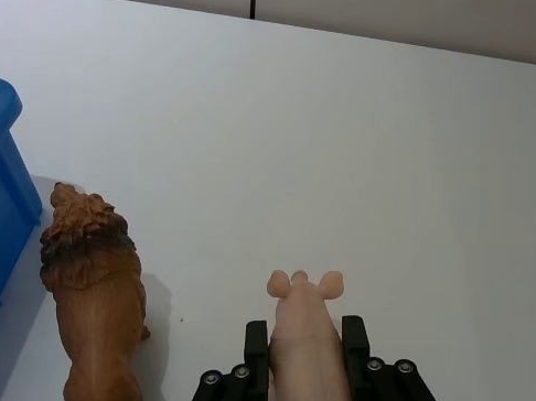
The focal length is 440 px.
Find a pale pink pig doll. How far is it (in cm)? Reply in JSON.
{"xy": [306, 387], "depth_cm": 14.9}
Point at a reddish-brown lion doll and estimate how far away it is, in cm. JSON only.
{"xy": [97, 315], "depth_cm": 14.6}
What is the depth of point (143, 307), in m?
0.165
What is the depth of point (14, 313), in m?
0.192
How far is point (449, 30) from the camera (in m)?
0.389
